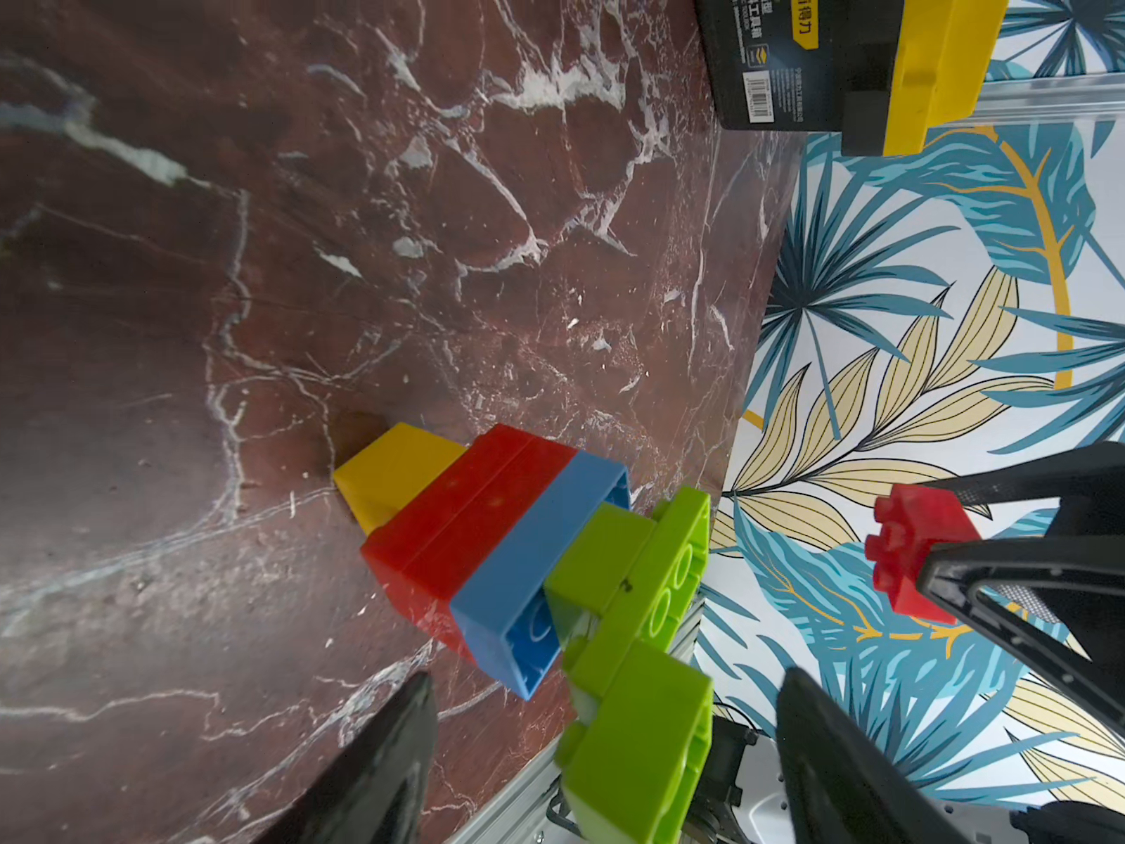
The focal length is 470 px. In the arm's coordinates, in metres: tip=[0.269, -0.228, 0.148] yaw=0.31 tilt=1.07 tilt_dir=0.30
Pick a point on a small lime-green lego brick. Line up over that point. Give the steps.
Small lime-green lego brick: at (629, 760)
Where the gripper would land: (249, 493)
Error right in the image ~ -0.005 m, ignoring height (the point only appears right of the landing spot because of the viewpoint)
Error up in the image ~ -0.009 m
Image right, in the arm's axes = (cos(yaw), sin(yaw)) = (cos(0.31), sin(0.31)) = (0.952, 0.305)
Image up, in the arm's axes = (-sin(yaw), cos(yaw)) = (-0.305, 0.952)
Move = error right * image right + error up * image up = -0.005 * (0.952, 0.305) + (-0.009) * (-0.305, 0.952) = (-0.002, -0.010) m
New position = tip + move = (0.269, -0.228) + (-0.002, -0.010) = (0.267, -0.238) m
Length of the move = sqrt((-0.002)**2 + (-0.010)**2) = 0.010 m
Lined up before the move (within 0.02 m)? 0.010 < 0.02, so yes
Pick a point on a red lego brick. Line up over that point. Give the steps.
Red lego brick: at (920, 517)
Where the gripper would land: (249, 493)
Error right in the image ~ 0.109 m
Error up in the image ~ -0.013 m
Image right, in the arm's axes = (cos(yaw), sin(yaw)) = (cos(0.31), sin(0.31)) = (0.952, 0.305)
Image up, in the arm's axes = (-sin(yaw), cos(yaw)) = (-0.305, 0.952)
Move = error right * image right + error up * image up = 0.109 * (0.952, 0.305) + (-0.013) * (-0.305, 0.952) = (0.108, 0.021) m
New position = tip + move = (0.269, -0.228) + (0.108, 0.021) = (0.377, -0.207) m
Length of the move = sqrt(0.108**2 + 0.021**2) = 0.110 m
Lined up before the move (within 0.02 m)? 0.110 >= 0.02, so no
